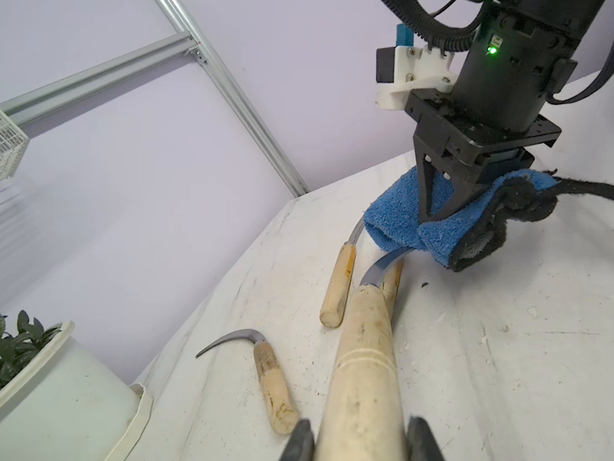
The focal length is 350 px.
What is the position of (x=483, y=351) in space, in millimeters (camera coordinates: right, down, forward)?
(126, 81, 230)

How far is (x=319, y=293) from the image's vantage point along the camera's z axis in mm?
448

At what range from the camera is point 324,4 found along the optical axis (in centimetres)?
65.0

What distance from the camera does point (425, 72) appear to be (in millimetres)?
265

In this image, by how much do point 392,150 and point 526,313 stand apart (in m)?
0.56

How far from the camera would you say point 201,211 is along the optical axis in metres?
0.77

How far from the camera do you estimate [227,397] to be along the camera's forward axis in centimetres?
39.9

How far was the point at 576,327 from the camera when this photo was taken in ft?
0.65

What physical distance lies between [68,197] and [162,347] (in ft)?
0.89

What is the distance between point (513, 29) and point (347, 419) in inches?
7.85

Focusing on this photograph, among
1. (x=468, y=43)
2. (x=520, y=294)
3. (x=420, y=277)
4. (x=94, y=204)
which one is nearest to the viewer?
(x=468, y=43)

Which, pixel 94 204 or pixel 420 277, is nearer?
pixel 420 277

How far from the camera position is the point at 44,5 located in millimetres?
660

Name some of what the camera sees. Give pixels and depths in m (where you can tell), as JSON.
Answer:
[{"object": "stiff sickle", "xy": [374, 280]}, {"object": "soft rag", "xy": [397, 217], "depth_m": 0.308}]

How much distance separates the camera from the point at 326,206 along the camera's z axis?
0.69 metres

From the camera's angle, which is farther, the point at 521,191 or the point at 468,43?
the point at 468,43

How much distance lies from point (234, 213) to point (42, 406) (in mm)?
482

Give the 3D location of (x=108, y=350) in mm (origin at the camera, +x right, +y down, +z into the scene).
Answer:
(-310, 182, 620)
